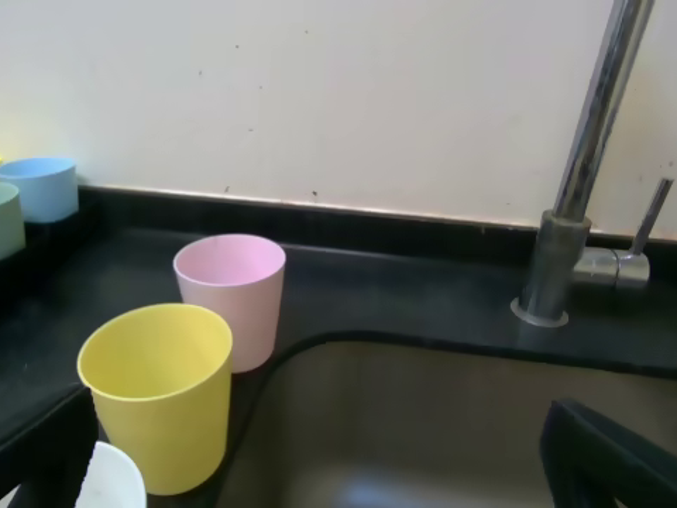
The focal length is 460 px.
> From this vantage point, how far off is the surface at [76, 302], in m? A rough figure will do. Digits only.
0.41
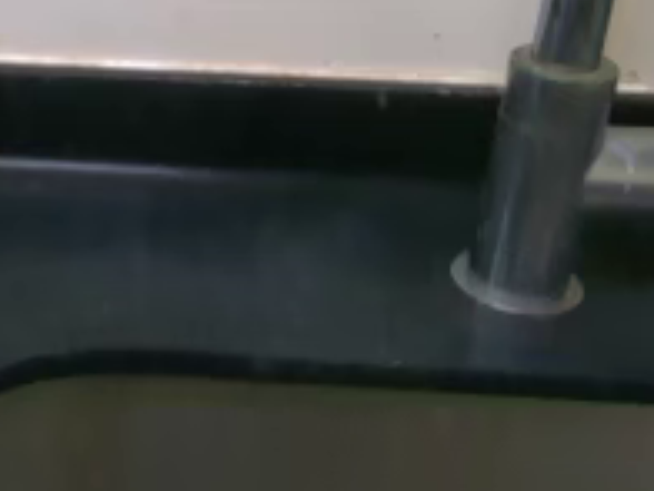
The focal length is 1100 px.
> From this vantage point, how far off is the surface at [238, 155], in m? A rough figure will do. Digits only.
0.51
